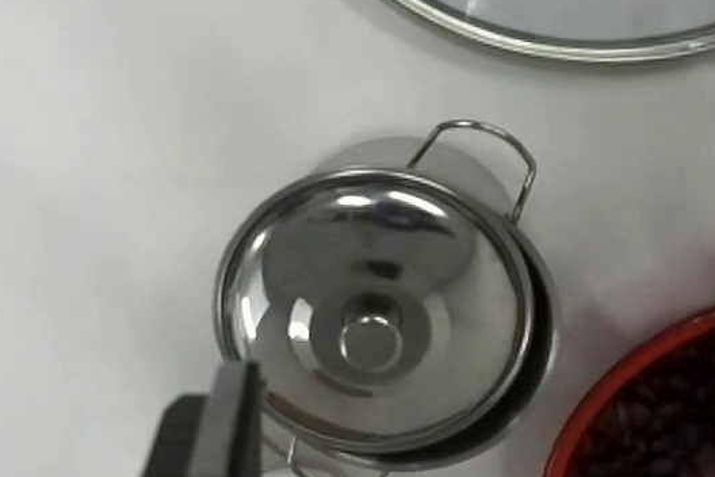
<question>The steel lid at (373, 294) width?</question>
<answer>~9.2 cm</answer>
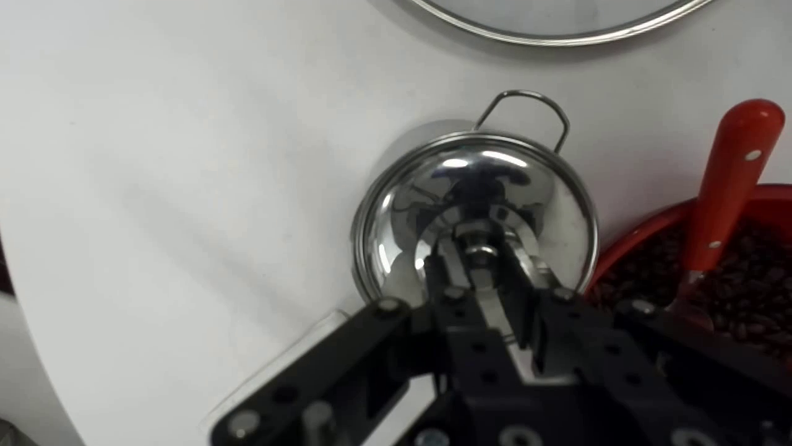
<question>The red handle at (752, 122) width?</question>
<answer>~1.7 cm</answer>
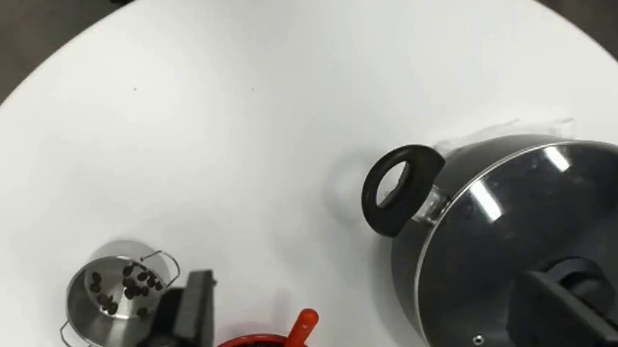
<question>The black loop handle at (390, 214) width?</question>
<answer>~5.2 cm</answer>
